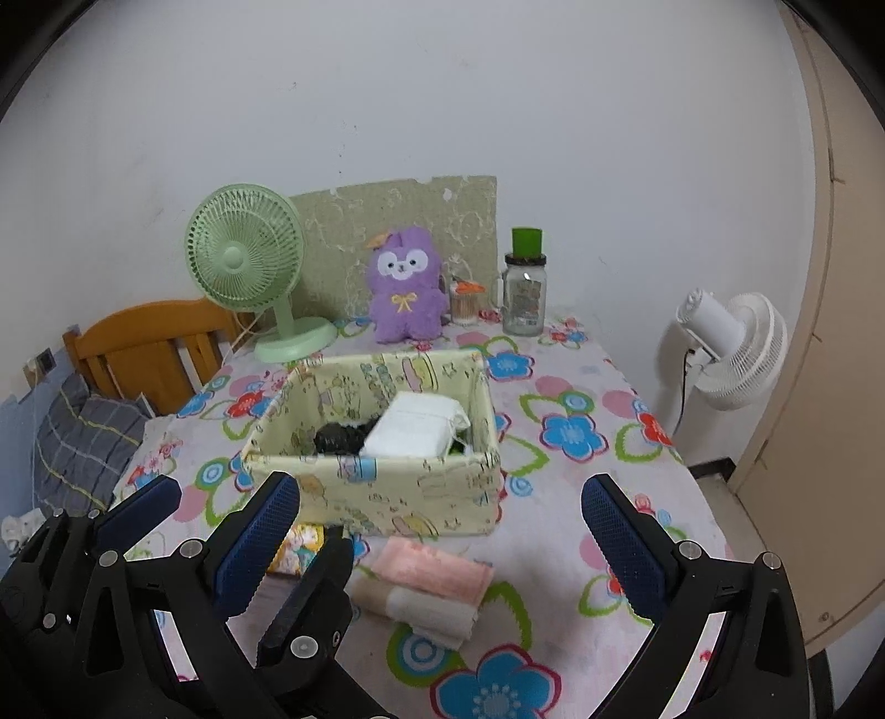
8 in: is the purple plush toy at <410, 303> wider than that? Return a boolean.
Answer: False
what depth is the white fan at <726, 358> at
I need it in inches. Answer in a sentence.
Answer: The depth of the white fan at <726, 358> is 21.0 in.
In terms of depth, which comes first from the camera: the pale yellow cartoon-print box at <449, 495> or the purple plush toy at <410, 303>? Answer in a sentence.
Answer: Comparing the pale yellow cartoon-print box at <449, 495> and the purple plush toy at <410, 303>, the smaller distance from the camera belongs to the pale yellow cartoon-print box.
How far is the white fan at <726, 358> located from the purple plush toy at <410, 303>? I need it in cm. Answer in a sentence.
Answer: The 3D distance between the white fan at <726, 358> and the purple plush toy at <410, 303> comes to 66.4 cm.
